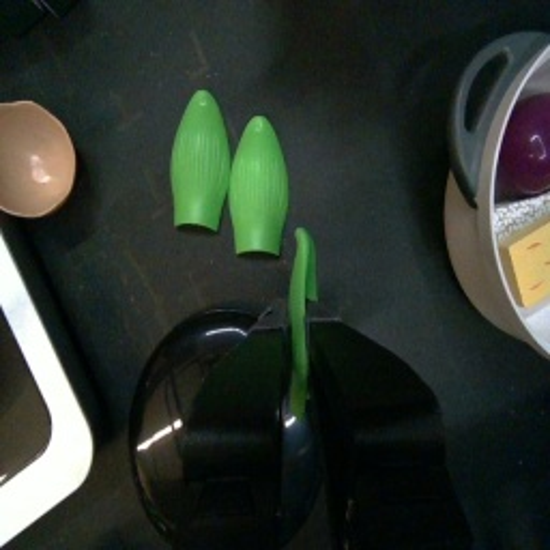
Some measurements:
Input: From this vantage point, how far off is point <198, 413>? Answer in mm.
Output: I'd estimate 73mm.
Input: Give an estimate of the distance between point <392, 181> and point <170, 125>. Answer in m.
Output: Approximately 0.128m.
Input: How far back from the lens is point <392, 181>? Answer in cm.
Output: The camera is 19.2cm from point <392, 181>.
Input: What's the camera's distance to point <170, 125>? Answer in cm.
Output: Estimated at 19.2cm.
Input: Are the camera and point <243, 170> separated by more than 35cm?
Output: no
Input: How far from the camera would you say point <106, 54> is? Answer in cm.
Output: It's 19.1cm away.
